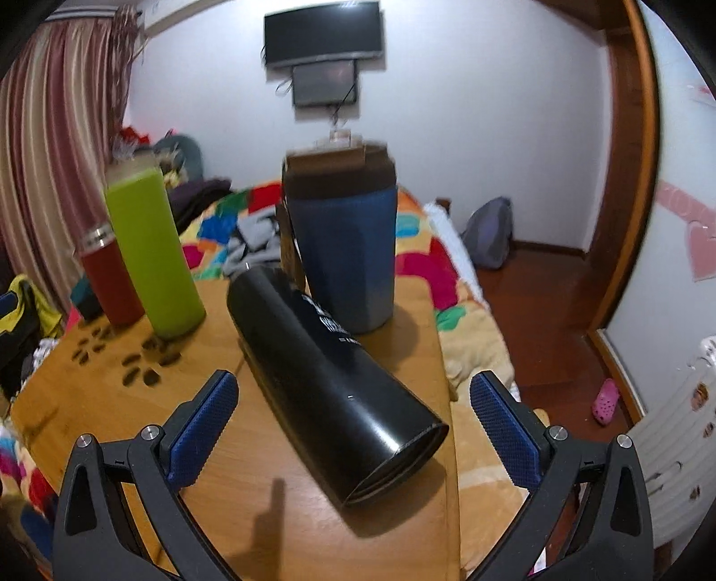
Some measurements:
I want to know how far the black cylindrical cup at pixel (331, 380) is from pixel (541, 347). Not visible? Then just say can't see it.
1.304m
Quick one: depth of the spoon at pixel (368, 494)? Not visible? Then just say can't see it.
can't see it
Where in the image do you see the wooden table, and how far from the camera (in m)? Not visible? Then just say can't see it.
(134, 425), 0.152m
